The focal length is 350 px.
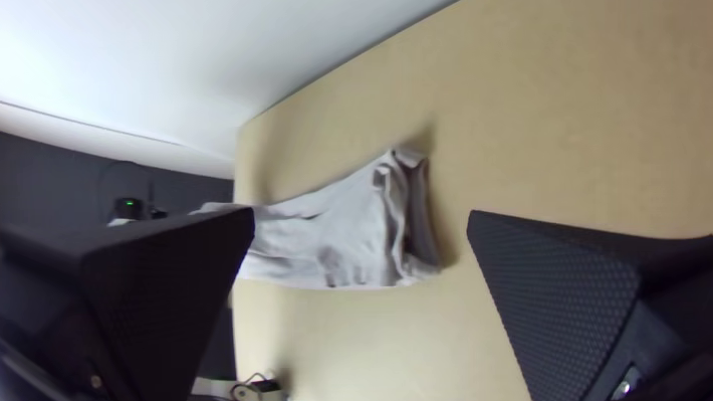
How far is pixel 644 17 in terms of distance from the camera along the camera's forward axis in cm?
20.5

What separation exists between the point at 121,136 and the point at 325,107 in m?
0.97

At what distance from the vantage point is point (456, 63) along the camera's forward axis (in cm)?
38.8

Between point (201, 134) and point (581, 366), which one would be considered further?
point (201, 134)

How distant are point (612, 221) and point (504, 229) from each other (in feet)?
0.81

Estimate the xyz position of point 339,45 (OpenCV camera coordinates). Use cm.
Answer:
(-3.0, -26.5, 55.2)

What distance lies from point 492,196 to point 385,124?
201mm

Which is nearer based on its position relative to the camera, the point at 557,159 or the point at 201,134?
the point at 557,159

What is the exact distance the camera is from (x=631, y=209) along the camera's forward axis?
0.763 feet

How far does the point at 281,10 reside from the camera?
1.484 ft

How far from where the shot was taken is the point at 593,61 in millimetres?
255

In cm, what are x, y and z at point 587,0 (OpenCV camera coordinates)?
(24.1, -19.1, 25.0)

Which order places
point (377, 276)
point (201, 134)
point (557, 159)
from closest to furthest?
point (557, 159) < point (377, 276) < point (201, 134)

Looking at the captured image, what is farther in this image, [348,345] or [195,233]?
[348,345]

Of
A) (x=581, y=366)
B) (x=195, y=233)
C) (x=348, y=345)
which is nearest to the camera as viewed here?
(x=581, y=366)

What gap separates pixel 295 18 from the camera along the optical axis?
1.556 ft

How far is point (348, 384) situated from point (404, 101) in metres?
0.45

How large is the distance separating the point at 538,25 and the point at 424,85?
17.2 centimetres

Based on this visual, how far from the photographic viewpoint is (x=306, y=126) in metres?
0.65

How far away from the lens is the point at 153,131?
1.03m

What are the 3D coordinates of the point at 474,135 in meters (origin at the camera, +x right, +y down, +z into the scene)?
(0.133, -0.070, 0.368)

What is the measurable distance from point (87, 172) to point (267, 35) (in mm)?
1551

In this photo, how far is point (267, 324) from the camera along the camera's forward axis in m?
0.73
